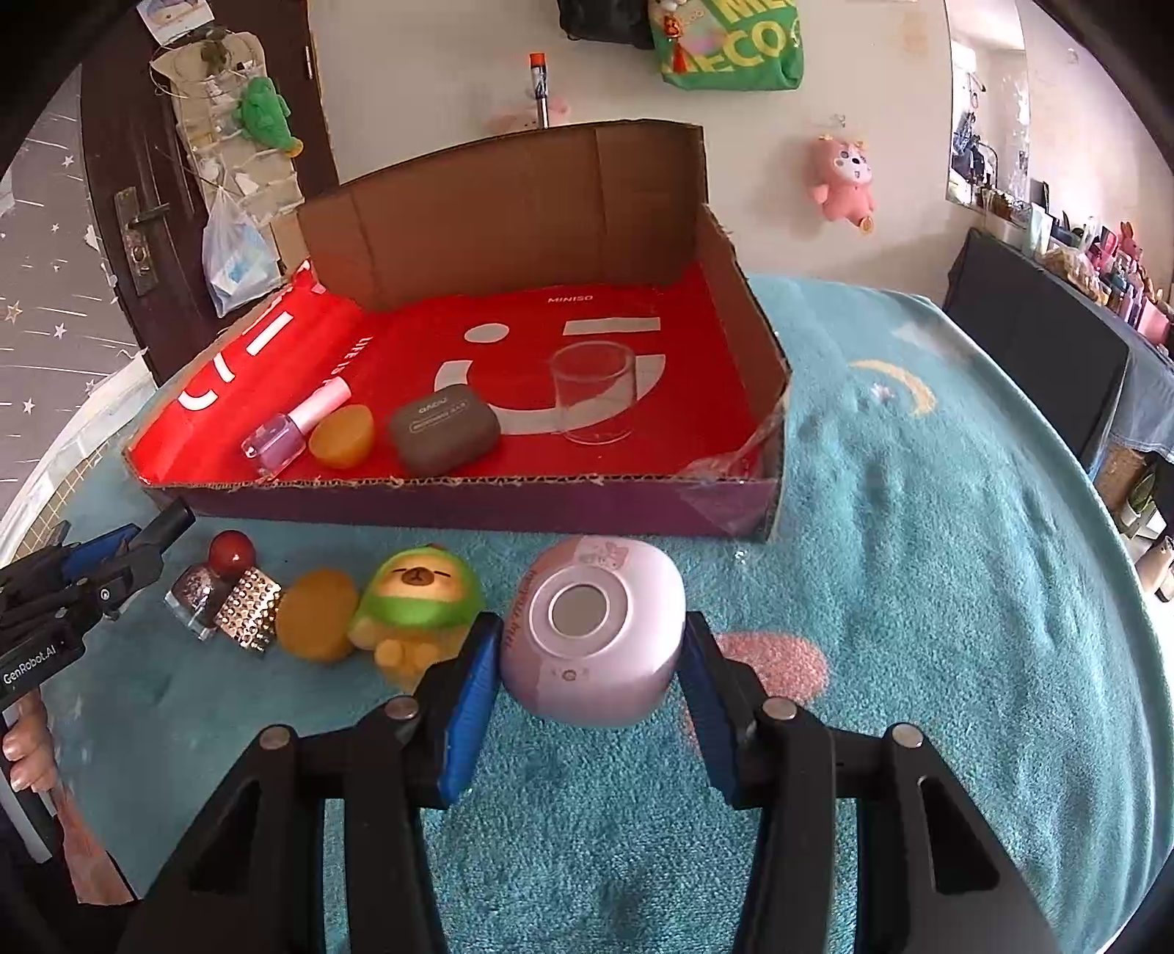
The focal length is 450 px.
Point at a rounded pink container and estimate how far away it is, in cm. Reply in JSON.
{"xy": [596, 617], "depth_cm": 10.3}
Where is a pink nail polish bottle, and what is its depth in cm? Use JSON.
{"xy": [275, 445], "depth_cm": 20.6}
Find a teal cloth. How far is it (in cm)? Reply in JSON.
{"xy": [943, 551], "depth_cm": 14.2}
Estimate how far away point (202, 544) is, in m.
0.19
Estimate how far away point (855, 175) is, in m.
0.68
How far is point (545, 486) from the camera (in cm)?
13.3
